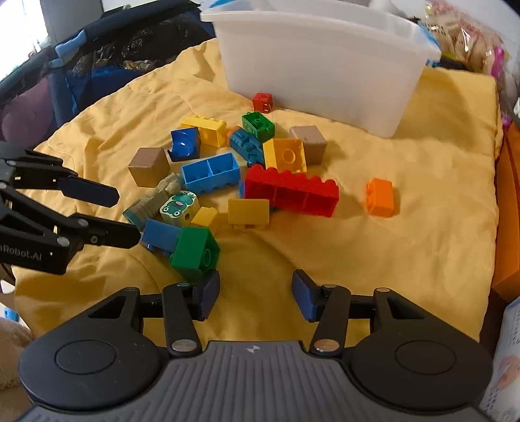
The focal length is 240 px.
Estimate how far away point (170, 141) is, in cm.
26.0
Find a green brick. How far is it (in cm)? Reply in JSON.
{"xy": [195, 255], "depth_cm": 15.2}
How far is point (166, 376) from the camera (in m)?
0.042
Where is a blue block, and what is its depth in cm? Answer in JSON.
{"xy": [208, 175], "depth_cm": 21.3}
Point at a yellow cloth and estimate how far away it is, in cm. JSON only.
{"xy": [434, 252], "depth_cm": 17.3}
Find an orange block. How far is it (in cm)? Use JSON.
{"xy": [380, 191], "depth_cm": 19.6}
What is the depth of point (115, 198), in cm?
18.8
